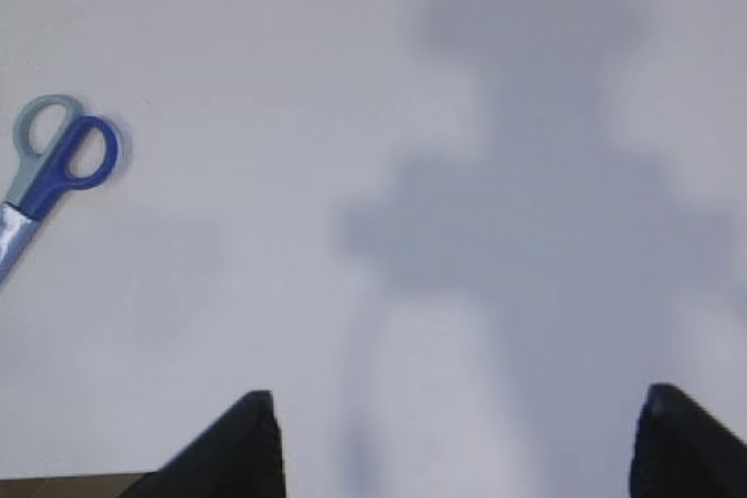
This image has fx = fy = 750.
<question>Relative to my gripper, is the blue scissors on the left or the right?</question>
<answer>That's left.</answer>
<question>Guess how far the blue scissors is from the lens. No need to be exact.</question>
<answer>I'd say 14 inches.</answer>
